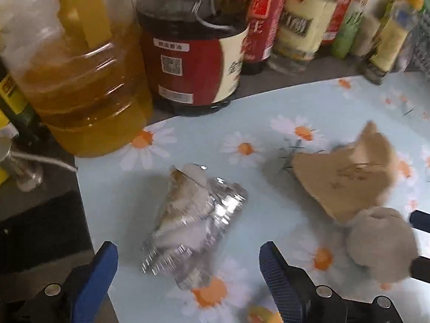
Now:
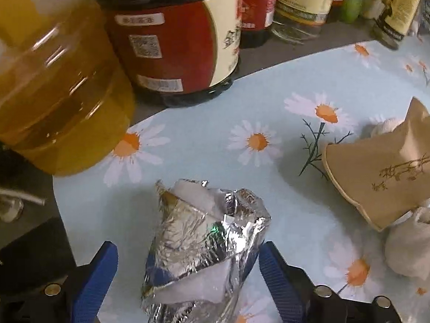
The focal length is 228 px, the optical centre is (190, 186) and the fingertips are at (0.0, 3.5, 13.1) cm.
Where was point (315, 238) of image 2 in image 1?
[287, 228]
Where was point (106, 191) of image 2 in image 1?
[121, 173]
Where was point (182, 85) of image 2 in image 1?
[192, 99]
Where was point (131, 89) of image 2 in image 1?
[150, 96]
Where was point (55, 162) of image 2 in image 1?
[79, 145]
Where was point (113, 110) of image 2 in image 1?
[135, 111]
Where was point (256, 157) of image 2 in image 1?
[243, 160]
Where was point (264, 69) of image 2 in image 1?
[259, 93]
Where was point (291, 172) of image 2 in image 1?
[270, 174]
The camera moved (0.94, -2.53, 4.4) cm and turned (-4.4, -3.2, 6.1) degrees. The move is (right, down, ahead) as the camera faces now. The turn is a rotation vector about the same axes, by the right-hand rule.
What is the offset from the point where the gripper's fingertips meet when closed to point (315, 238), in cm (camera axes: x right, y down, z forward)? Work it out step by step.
In image 1: (287, 228)
Lens distortion: too large to triangulate
Depth: about 14.1 cm
Right of the camera: about 8.8 cm
Down from the camera: about 3.7 cm
From the fingertips = (right, down, depth) - fingertips = (8.8, 3.7, 14.1) - (0.0, 3.5, 13.1) = (8.8, 0.2, 1.0) cm
Would closing now pinch that exact spot? no
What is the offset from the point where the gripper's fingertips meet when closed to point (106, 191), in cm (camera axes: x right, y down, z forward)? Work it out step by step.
In image 1: (121, 173)
Lens distortion: small
Without the rotation = (121, 173) rotated by (4.4, 3.2, -6.1) degrees = (132, 162)
Parallax in y = 162 - 191 = -29 px
Pixels from centre = 162 - 186 = -24 px
Depth = (focal length * move down - pixels from centre * move ahead) / parallax = (228 * (-2.53) - (-24) * 4.4) / (-29) = (-576.84 - (-105.6)) / (-29) = -471.24 / (-29) = 16.2 cm
Right of the camera: about -6.3 cm
Down from the camera: about 0.3 cm
From the fingertips = (right, down, depth) - fingertips = (-6.3, 0.3, 16.2) - (0.0, 3.5, 13.1) = (-6.3, -3.2, 3.1) cm
Would closing now pinch that exact spot? no
